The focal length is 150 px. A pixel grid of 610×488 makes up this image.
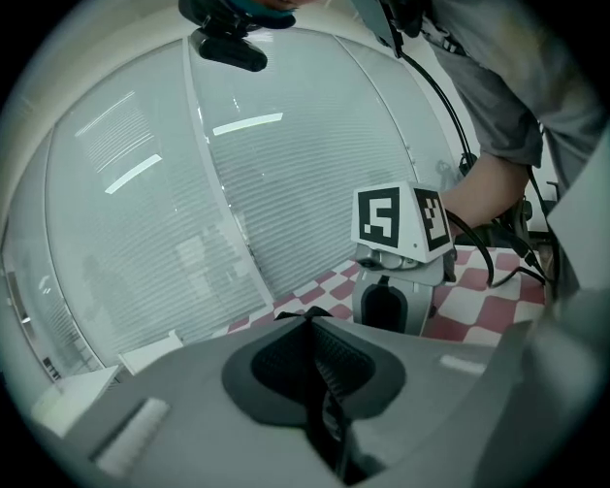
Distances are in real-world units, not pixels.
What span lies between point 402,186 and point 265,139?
56.8cm

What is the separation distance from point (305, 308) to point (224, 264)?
1.012 feet

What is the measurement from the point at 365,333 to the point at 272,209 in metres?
0.493

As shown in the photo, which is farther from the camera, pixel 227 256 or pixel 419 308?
pixel 227 256

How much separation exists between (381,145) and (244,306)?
1012mm

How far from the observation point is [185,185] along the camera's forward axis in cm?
40.0

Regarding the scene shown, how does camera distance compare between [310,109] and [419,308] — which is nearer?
[419,308]

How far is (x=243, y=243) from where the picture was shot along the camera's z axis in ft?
1.528

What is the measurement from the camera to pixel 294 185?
52.7 centimetres

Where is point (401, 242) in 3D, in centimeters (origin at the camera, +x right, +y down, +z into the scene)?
(7.8, -0.2, 10.7)

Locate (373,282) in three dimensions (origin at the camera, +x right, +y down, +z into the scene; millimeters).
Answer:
(83, 47, 164)

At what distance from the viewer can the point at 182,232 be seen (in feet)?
1.350

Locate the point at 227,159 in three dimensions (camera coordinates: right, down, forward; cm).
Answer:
(-27.4, -30.0, 44.1)

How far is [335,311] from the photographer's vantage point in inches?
13.42

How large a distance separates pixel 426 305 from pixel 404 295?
23 mm

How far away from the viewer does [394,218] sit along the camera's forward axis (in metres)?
0.109

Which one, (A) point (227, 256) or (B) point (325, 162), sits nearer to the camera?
(A) point (227, 256)

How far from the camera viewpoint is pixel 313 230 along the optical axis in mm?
561

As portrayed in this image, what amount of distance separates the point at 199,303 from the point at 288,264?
366 millimetres

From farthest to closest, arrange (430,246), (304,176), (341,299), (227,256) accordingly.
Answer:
1. (304,176)
2. (227,256)
3. (341,299)
4. (430,246)

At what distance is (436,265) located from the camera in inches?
4.02

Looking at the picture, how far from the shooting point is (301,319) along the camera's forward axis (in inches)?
3.79

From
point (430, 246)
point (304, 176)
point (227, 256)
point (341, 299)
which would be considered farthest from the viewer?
point (304, 176)
